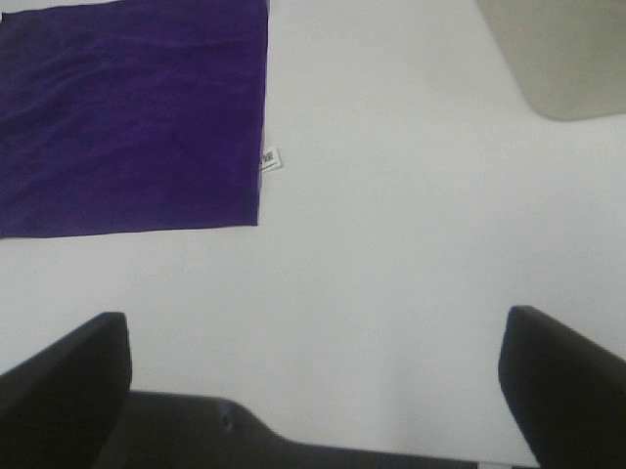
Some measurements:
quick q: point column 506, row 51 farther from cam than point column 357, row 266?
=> yes
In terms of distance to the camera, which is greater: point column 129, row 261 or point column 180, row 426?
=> Farther: point column 129, row 261
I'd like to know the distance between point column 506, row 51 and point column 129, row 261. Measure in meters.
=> That's roughly 0.392 m.
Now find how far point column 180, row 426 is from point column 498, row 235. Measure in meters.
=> I'd say 0.272 m.
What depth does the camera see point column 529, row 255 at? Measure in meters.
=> I'd say 0.374 m.
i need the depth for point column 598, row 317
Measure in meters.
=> It's 0.347 m away.
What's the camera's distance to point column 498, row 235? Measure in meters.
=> It's 0.385 m away.
